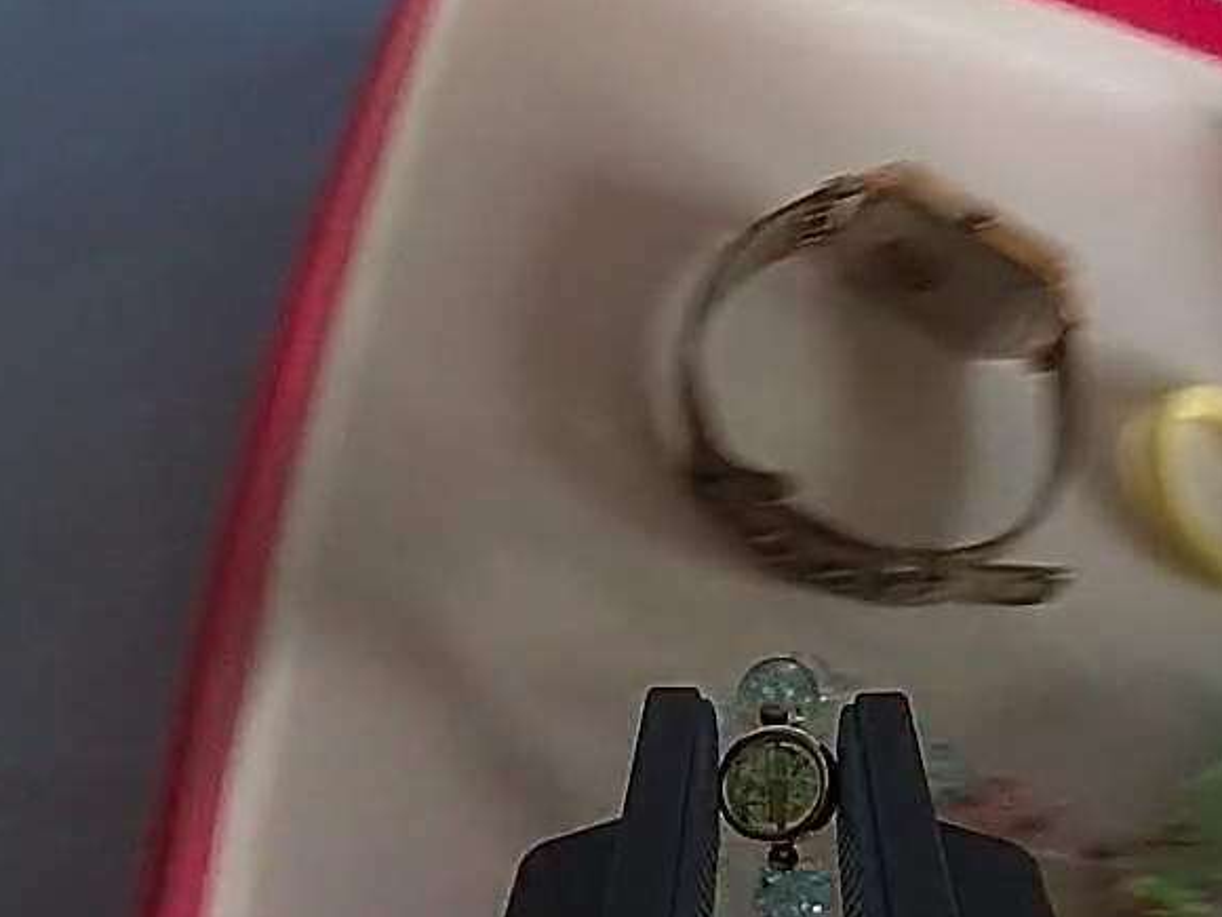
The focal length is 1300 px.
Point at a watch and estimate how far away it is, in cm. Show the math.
Location: (963, 277)
Edges: (877, 603), (885, 167)
Size in the image = √((885 - 877)² + (603 - 167)²) = 436 px
Real size ≈ 6.2 cm
Distance from the camera = focal length × real size / size in the image = 1300 × 6.2 / 436 = 18.5 cm
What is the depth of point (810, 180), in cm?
20.5
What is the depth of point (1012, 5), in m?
0.23
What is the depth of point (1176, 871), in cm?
15.1
